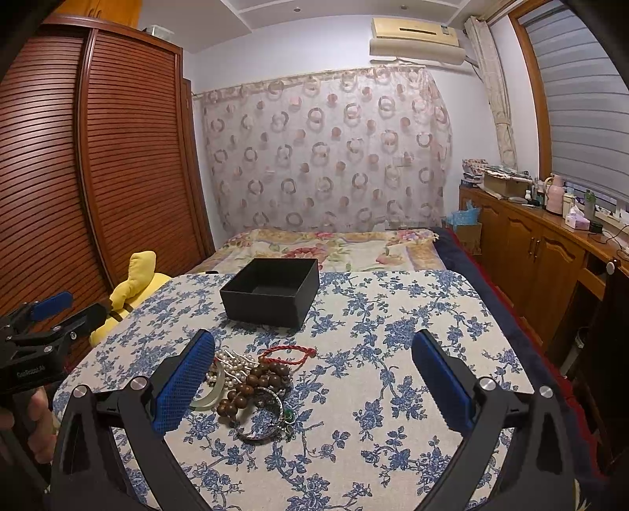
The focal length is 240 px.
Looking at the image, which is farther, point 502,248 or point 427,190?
point 427,190

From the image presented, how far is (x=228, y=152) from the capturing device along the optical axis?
206.4 centimetres

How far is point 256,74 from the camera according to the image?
172.2 centimetres

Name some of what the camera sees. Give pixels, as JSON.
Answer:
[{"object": "silver bangle", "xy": [262, 419]}]

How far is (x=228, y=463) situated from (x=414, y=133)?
2313 millimetres

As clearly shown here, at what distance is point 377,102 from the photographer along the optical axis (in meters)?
1.719

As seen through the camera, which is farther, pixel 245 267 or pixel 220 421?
pixel 245 267

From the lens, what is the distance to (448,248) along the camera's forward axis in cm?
118.2

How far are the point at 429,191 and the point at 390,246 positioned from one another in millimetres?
1069

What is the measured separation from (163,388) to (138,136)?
126.9cm

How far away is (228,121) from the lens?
75.97 inches

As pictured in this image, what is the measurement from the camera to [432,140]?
5.748 feet

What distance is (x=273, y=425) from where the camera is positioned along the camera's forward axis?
20.3 centimetres

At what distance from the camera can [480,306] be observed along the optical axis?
329 millimetres

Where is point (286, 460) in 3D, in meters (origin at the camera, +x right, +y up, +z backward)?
(-0.024, -0.178, -0.167)

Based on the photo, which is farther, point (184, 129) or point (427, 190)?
point (427, 190)

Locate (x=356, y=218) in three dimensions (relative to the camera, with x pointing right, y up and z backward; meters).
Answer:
(0.405, 0.435, -2.205)

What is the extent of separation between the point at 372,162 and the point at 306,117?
71.9 cm
